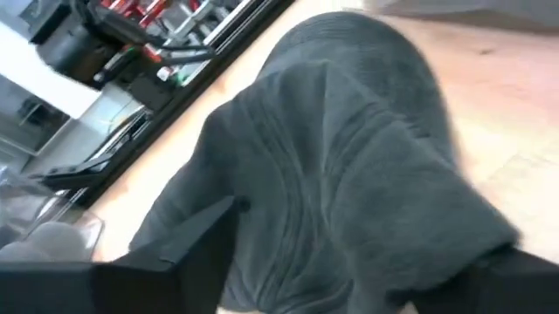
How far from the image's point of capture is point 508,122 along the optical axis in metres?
0.110

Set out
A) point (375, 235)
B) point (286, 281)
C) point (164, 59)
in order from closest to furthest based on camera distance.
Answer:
point (375, 235) < point (286, 281) < point (164, 59)

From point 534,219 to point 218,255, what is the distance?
0.334 ft

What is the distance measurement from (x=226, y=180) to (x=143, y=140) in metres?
0.301

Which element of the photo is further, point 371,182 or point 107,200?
point 107,200

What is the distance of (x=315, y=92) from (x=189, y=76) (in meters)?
0.294

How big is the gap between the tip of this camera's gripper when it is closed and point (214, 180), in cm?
3.8

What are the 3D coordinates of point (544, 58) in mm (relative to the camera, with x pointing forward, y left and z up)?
(115, -111, 42)

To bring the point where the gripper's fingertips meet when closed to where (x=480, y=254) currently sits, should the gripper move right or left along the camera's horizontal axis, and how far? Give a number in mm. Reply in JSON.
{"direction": "right", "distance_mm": 33}

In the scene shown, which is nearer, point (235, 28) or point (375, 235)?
point (375, 235)

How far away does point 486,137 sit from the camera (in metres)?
0.113

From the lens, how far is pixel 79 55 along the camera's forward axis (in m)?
0.291

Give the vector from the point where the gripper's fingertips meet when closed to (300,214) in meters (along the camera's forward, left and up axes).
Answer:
(-0.007, 0.003, -0.002)

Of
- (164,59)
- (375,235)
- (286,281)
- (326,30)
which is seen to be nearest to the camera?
(375,235)

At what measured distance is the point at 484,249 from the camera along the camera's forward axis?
6.0 cm

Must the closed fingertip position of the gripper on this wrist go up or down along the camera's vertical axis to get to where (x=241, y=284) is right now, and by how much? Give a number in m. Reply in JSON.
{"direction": "down", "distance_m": 0.031}

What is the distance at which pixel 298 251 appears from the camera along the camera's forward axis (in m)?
0.101

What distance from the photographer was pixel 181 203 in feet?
0.355

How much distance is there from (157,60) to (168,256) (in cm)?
34.2

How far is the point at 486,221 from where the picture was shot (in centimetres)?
6.4

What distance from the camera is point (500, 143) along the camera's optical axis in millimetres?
108

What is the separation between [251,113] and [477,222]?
3.18 inches

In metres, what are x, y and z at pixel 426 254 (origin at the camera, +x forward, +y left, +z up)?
(0.067, -0.035, -0.023)

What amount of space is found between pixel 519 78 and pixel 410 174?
8.7cm

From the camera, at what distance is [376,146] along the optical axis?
0.274 ft

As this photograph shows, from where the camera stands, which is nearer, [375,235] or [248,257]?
[375,235]

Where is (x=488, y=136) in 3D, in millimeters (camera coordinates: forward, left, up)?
(112, -85, 9)
